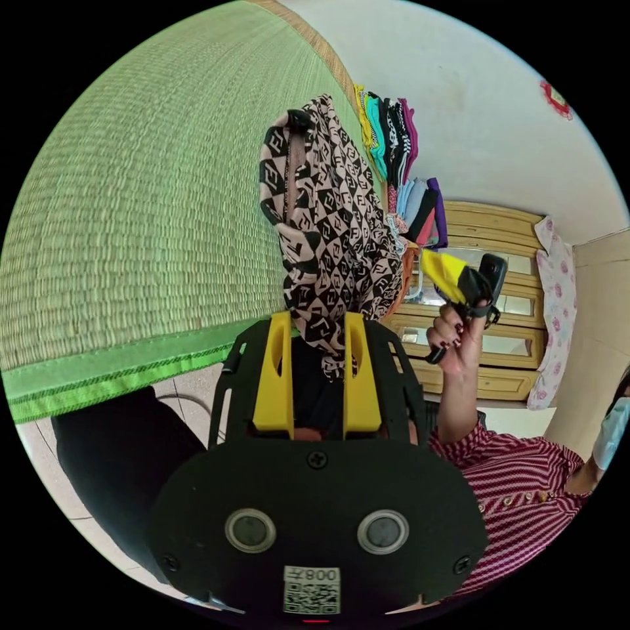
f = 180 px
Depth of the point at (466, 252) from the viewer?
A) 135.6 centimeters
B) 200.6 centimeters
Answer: A
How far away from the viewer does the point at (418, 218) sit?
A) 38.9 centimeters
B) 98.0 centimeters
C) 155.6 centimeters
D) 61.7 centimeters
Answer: B
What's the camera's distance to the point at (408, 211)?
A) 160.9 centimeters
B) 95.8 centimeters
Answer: B
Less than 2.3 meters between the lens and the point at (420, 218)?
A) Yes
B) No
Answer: A
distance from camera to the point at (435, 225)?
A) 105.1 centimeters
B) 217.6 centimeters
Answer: A
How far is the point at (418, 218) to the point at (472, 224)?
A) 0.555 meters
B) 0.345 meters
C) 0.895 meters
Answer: C
